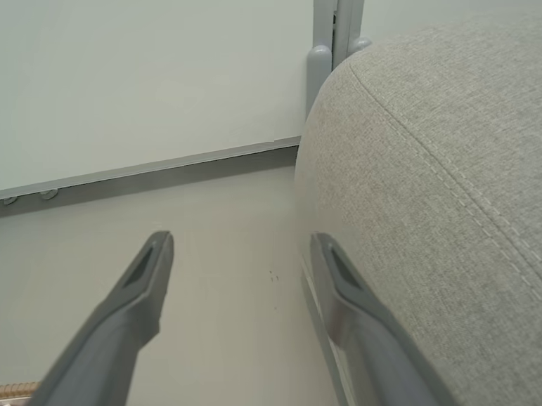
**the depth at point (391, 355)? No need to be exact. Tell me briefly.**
It's about 7 cm away.

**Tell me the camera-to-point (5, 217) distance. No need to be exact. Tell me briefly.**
The depth is 66 cm.

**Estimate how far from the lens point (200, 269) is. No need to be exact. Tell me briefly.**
Estimated at 54 cm.

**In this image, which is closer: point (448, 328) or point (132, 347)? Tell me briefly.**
It's point (132, 347).

